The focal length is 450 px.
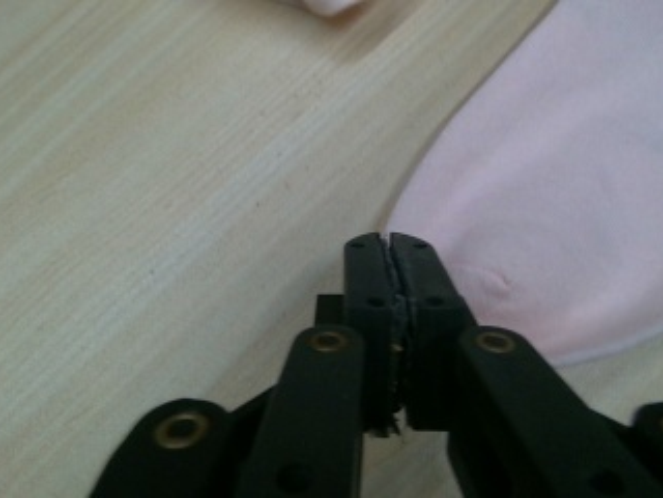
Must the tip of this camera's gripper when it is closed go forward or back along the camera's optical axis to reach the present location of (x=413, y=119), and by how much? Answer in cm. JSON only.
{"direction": "forward", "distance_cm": 2.0}

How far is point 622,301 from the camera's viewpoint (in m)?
0.12

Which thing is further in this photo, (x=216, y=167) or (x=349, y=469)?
(x=216, y=167)

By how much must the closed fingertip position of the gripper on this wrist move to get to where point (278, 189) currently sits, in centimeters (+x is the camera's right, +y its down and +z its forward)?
(-2.8, -2.4, 1.6)

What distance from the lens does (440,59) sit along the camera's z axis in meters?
0.14

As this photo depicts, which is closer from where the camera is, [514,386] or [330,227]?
[514,386]

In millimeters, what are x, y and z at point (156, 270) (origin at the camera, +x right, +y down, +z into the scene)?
(-48, 6, 125)

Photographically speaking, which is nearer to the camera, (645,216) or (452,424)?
(452,424)

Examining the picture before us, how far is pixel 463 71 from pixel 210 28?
81mm

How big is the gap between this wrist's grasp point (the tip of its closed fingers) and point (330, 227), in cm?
2.3

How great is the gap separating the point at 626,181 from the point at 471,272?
0.06m

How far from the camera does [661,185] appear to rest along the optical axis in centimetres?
12.2

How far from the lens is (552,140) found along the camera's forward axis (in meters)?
0.13

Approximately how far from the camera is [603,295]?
0.11 metres

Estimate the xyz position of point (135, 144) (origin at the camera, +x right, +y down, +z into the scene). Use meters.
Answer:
(-0.058, -0.031, 0.135)

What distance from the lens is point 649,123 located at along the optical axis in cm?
12.7

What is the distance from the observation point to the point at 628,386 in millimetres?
112

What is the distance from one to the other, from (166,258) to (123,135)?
1.63 inches

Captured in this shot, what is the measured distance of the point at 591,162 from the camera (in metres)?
0.12

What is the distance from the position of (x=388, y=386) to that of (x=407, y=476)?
0.04m

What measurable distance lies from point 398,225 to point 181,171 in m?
0.07

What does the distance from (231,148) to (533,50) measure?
97 millimetres

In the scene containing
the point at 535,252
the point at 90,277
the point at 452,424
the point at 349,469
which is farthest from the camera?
the point at 90,277

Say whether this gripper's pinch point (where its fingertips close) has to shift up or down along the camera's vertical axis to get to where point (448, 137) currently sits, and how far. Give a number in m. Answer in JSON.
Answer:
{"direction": "up", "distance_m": 0.040}

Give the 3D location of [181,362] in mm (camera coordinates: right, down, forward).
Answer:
(-39, 29, 118)

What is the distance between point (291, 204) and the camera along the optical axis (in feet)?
0.42

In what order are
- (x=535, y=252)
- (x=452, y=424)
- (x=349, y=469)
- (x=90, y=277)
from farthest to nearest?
(x=90, y=277), (x=535, y=252), (x=452, y=424), (x=349, y=469)
